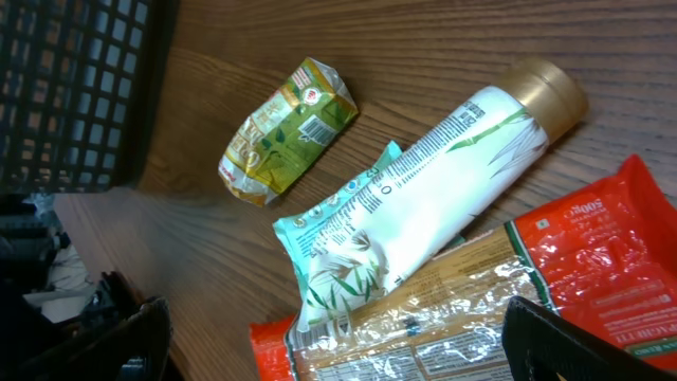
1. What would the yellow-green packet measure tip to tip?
approx. 133 millimeters
